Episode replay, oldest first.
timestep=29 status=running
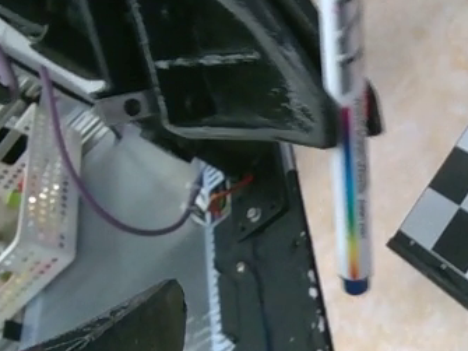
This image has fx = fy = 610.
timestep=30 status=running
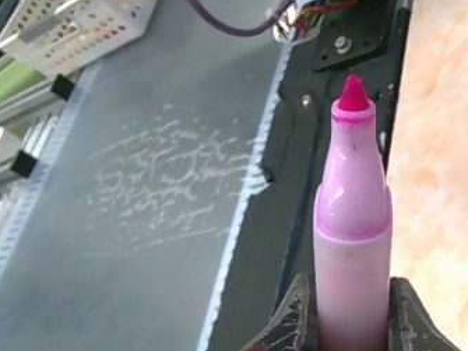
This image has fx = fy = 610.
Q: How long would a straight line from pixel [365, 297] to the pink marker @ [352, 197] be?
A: About 21 millimeters, straight-line.
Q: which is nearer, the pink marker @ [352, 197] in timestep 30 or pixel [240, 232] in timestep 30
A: The nearer one is the pink marker @ [352, 197] in timestep 30.
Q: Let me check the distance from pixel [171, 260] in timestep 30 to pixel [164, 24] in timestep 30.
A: My estimate is 375 millimeters.
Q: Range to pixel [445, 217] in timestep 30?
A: I'd say 339 millimeters.
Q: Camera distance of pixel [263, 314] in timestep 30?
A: Close to 395 millimeters.
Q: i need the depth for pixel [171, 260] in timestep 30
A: I'd estimate 499 millimeters.
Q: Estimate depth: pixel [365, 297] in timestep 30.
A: I'd say 108 millimeters.
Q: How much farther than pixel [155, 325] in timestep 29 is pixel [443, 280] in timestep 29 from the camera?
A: Pixel [443, 280] in timestep 29 is 233 millimeters farther back.
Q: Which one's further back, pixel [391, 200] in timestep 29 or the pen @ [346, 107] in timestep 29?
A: Pixel [391, 200] in timestep 29, I'd say.
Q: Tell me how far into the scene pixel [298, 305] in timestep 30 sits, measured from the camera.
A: Estimated at 119 millimeters.
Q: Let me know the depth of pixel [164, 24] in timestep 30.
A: Looks like 777 millimeters.
